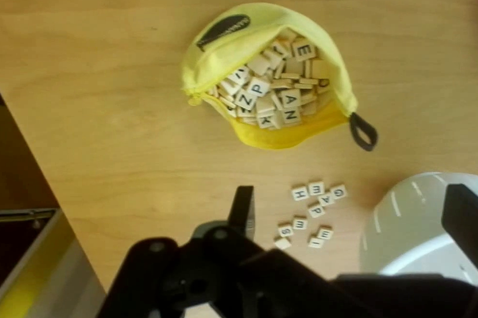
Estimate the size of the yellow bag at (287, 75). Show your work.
Physical size: about 14.8 cm
Endpoints: (182, 74), (349, 77)
Apparent size = sqrt((349 - 182)^2 + (77 - 74)^2) = 167 px
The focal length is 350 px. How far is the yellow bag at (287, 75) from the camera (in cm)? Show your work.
Distance = focal length * physical size / apparent size = 350 * 14.8 / 167 = 31.0 cm
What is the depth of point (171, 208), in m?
0.47
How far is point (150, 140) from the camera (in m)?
0.41
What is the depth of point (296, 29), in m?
0.31
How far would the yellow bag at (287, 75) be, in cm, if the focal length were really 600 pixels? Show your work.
Distance = focal length * physical size / apparent size = 600 * 14.8 / 167 = 53.2 cm
